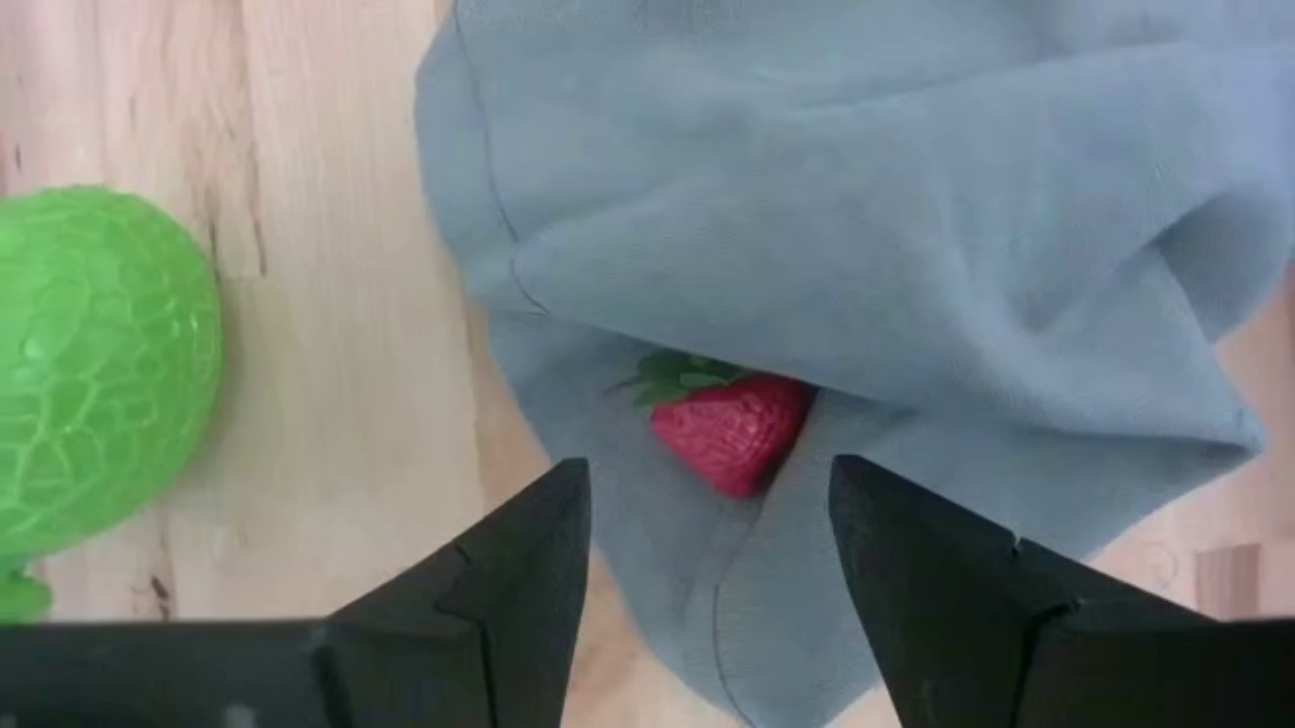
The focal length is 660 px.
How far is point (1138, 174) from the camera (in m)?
0.10
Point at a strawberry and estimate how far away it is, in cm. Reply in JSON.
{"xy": [733, 427], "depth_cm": 12.4}
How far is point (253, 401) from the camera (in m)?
0.15
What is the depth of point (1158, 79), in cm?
10.2
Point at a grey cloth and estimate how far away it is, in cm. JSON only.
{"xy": [850, 225], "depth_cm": 9.9}
